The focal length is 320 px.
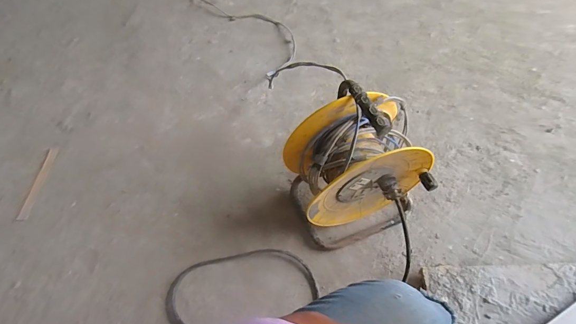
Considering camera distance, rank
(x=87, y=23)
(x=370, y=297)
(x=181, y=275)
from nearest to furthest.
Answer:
1. (x=370, y=297)
2. (x=181, y=275)
3. (x=87, y=23)

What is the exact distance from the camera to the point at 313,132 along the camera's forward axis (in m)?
0.643

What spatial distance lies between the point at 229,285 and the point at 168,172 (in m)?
0.371

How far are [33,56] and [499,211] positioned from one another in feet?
5.697

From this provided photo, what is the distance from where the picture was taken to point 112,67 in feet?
3.924

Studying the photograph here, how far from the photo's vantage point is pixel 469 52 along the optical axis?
115.0cm

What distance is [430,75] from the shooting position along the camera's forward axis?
1.090m

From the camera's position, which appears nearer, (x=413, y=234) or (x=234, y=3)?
(x=413, y=234)

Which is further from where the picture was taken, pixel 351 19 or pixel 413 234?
pixel 351 19

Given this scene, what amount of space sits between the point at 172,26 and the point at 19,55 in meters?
0.639

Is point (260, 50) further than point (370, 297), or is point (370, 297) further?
point (260, 50)

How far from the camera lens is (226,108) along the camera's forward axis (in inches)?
41.52

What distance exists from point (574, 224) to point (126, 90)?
134.3 centimetres

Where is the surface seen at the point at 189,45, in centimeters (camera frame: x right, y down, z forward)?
(-39.0, -46.2, 127.5)

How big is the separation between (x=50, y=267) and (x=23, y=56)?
1.023 meters

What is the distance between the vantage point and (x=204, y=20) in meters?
1.384

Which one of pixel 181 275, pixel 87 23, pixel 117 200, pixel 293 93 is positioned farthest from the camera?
pixel 87 23

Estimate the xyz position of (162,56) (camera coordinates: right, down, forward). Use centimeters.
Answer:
(-48.3, -40.7, 123.8)

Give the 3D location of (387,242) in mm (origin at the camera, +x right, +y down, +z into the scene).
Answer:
(238, 193, 762)

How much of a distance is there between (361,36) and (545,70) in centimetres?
63.5

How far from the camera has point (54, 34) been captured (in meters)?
1.414

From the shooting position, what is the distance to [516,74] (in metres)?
1.057

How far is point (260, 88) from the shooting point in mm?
1101
